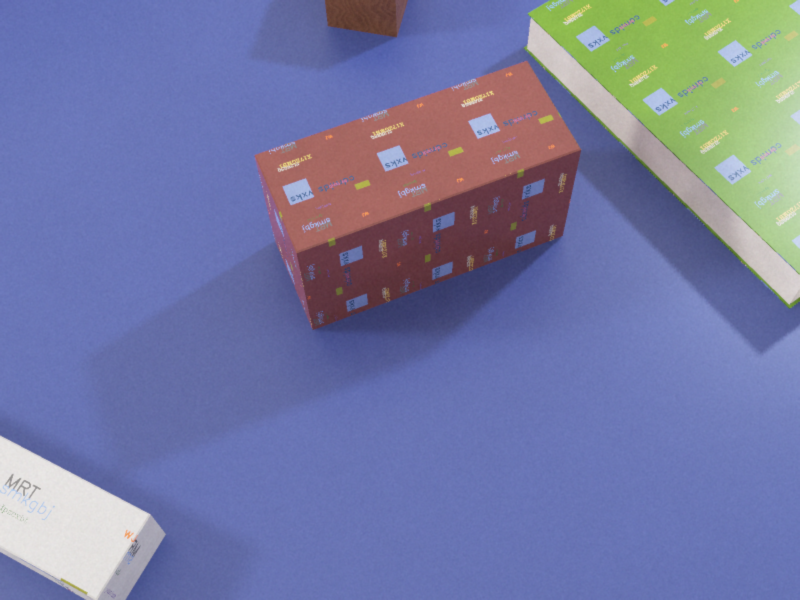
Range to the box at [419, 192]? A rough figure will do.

22 inches

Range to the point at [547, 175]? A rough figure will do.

23 inches

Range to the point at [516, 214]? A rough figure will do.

24 inches

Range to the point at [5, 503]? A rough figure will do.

22 inches

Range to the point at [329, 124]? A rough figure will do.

28 inches

